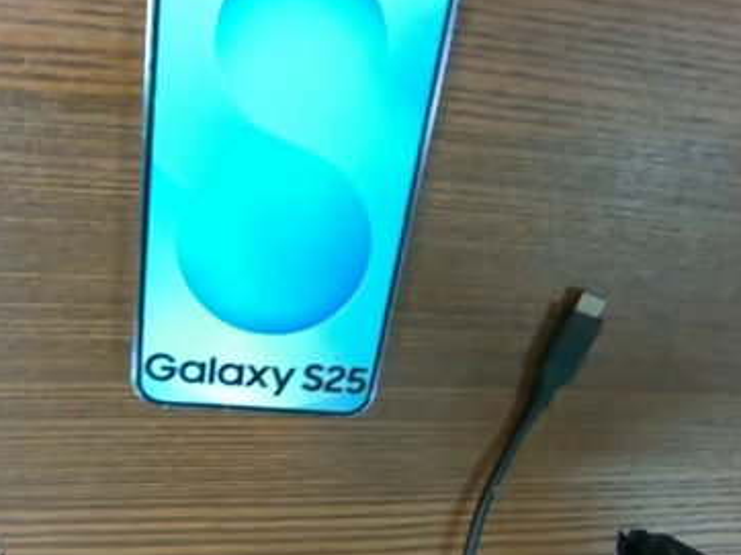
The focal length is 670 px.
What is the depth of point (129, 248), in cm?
17.8
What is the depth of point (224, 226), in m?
0.17
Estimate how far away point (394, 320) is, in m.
0.20
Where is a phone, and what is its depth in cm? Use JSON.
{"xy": [299, 44], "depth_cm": 15.6}
